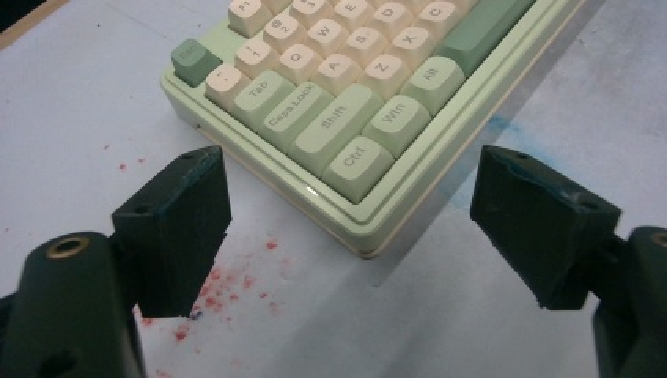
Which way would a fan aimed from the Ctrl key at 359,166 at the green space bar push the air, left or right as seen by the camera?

Right

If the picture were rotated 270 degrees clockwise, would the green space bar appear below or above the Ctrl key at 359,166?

Above

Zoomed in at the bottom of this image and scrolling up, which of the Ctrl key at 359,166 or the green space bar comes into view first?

The Ctrl key

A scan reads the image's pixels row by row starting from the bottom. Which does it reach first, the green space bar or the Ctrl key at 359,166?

The Ctrl key

